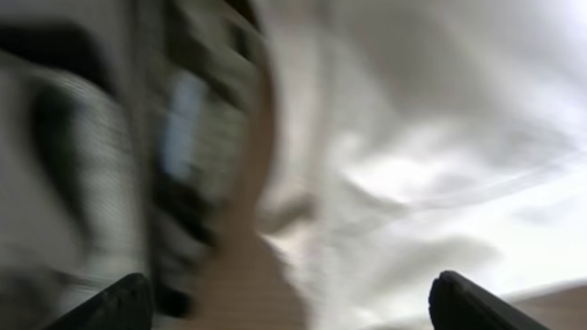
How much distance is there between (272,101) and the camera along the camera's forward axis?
0.573ft

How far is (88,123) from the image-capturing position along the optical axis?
13.2cm

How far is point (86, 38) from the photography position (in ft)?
0.407

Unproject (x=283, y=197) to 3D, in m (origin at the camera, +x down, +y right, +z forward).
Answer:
(0.016, -0.005, 0.186)

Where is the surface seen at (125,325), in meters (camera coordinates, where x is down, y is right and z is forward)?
(0.035, -0.036, 0.082)

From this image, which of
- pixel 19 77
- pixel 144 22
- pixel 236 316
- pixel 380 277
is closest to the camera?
pixel 19 77

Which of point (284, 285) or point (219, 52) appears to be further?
point (284, 285)

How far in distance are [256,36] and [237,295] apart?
0.136 m

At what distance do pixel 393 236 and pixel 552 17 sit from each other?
0.360 feet

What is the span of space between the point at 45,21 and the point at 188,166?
7.9cm

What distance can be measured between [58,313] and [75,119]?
0.296ft

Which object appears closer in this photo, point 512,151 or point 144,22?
point 144,22

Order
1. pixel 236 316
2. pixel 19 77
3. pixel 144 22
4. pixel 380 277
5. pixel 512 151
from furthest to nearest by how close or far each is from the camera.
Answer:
pixel 236 316 > pixel 380 277 > pixel 512 151 > pixel 144 22 > pixel 19 77

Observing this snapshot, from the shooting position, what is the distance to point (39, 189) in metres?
0.129

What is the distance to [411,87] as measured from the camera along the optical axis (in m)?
0.159

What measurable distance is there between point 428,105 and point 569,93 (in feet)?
0.167

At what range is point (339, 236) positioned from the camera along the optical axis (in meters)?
0.185

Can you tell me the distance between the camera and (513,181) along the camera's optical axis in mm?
157

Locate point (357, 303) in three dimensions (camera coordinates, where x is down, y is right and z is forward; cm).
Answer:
(7.1, 3.2, 19.2)

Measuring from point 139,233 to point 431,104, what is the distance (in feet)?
0.433

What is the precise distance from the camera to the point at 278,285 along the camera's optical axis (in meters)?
0.200

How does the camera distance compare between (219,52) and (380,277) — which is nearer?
(219,52)

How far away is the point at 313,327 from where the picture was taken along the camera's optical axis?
202 millimetres
